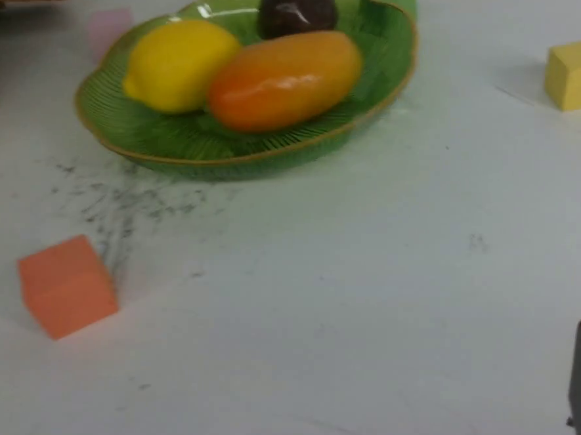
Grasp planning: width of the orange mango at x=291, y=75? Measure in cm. Approx. 5.7 centimetres
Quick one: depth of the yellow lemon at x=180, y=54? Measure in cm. Approx. 40.2 centimetres
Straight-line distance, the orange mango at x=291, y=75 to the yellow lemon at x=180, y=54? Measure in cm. Approx. 8.2 centimetres
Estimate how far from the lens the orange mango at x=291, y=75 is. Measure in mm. Approx. 381 millimetres
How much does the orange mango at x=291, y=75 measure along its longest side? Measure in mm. Approx. 107 millimetres
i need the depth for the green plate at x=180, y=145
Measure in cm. Approx. 42.5 centimetres
